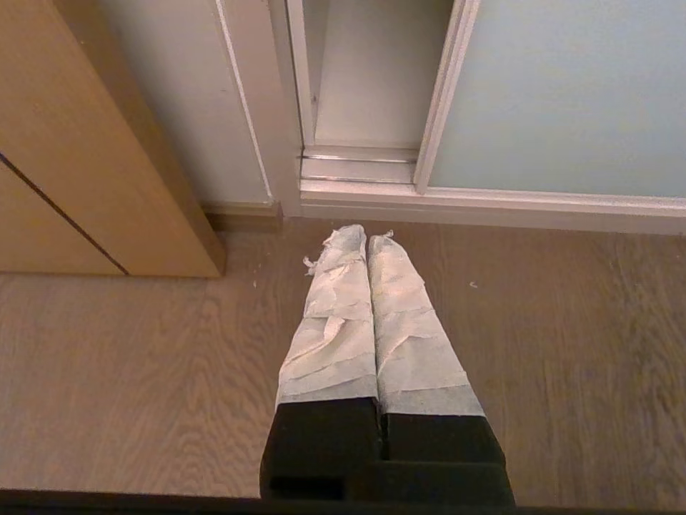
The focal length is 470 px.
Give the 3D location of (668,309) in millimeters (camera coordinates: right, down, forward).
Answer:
(525, 84, 769)

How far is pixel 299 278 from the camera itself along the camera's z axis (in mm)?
780

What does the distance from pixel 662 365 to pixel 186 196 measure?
0.75 metres

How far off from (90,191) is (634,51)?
2.023 feet

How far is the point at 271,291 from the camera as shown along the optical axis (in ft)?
2.53

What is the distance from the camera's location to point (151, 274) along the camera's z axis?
29.29 inches

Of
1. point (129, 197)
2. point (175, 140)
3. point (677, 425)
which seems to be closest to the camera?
point (129, 197)

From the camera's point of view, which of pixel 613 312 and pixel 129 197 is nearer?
pixel 129 197

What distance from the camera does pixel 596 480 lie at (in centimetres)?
65.9

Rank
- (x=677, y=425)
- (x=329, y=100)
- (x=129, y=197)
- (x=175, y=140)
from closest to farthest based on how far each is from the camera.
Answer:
(x=129, y=197)
(x=175, y=140)
(x=677, y=425)
(x=329, y=100)

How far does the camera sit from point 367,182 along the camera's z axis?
78.4cm

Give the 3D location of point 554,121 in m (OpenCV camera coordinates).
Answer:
(0.271, -0.175, 0.611)

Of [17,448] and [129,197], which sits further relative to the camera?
[17,448]

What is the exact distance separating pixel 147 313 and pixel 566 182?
0.71 m

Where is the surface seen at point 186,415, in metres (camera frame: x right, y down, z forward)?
(-0.239, 0.240, 0.687)

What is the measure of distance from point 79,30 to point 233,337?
50.4 centimetres

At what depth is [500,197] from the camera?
0.77 meters

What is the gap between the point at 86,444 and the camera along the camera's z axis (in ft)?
2.19

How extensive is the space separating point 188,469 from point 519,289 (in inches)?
23.18

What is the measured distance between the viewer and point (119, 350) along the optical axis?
0.73 metres

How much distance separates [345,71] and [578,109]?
43.8cm

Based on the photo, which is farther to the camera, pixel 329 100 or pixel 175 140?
pixel 329 100

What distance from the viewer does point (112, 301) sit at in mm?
759
